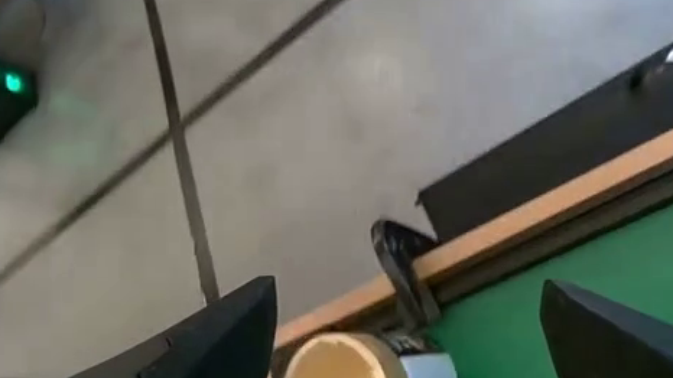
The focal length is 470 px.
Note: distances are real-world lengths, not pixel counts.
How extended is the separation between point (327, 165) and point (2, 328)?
2.061 metres

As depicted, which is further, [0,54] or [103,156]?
[0,54]

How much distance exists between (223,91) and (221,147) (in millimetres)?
242

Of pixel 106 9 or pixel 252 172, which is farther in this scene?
pixel 106 9

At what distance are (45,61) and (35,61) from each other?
0.127 metres

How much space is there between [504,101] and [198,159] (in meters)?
1.176

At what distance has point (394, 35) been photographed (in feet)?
4.826

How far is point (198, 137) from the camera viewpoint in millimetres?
1894

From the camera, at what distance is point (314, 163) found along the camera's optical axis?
1.520 meters

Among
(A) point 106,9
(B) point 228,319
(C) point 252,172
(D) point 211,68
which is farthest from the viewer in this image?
(A) point 106,9

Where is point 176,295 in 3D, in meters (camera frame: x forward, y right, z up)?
(1.728, -0.589, -0.394)

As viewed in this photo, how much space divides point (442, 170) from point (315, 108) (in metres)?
0.525

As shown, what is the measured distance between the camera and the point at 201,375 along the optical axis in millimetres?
67

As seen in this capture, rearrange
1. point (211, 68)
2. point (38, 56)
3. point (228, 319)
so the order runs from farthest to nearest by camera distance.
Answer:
1. point (38, 56)
2. point (211, 68)
3. point (228, 319)

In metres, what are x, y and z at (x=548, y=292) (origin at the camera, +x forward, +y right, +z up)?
(0.100, 0.047, -0.023)

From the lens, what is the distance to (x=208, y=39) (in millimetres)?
2017

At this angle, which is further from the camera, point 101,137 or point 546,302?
point 101,137

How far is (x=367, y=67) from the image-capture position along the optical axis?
4.917ft

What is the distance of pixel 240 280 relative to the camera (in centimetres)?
156.8

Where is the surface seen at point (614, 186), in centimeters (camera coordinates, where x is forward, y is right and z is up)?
(25.8, 15.8, 0.1)

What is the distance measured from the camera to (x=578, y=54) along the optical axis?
1135mm

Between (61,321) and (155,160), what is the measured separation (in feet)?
2.843

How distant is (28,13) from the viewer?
2.824 metres
